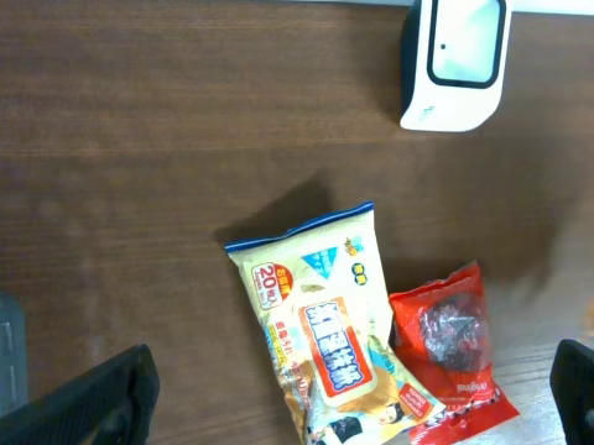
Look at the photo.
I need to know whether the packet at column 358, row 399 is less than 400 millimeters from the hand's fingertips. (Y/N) Y
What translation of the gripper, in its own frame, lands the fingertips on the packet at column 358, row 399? right: 1 millimeter, down: 212 millimeters, forward: 168 millimeters
